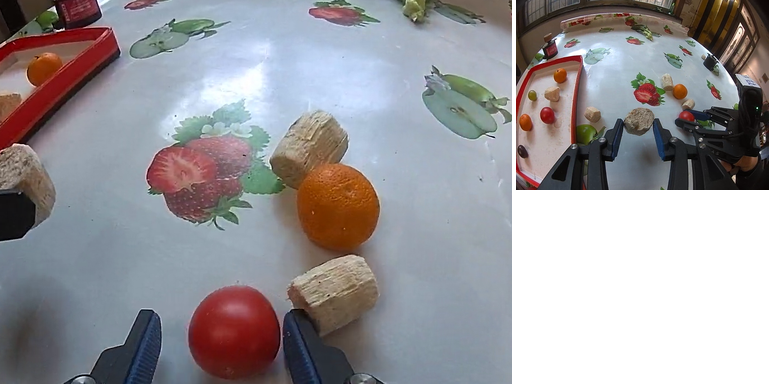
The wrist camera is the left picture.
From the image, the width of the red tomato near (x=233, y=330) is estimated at 0.03 meters.
